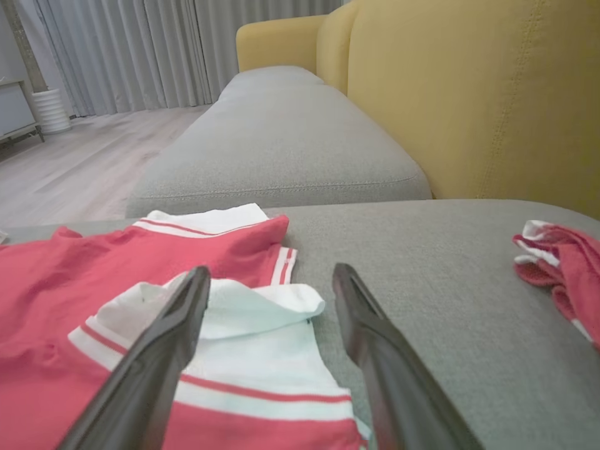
What's the distance to the point at (x=2, y=55) from the camera position? Report lengths in inches. Round it. Leave out the unit. 94
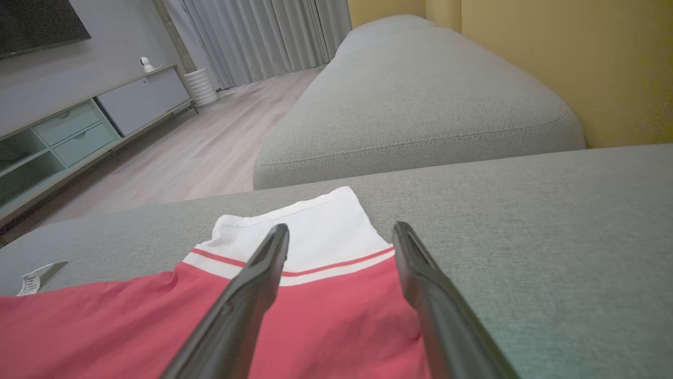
What's the distance to the point at (x=137, y=318) from the camera position? Report lengths in inches. Round it. Leave out the unit. 7
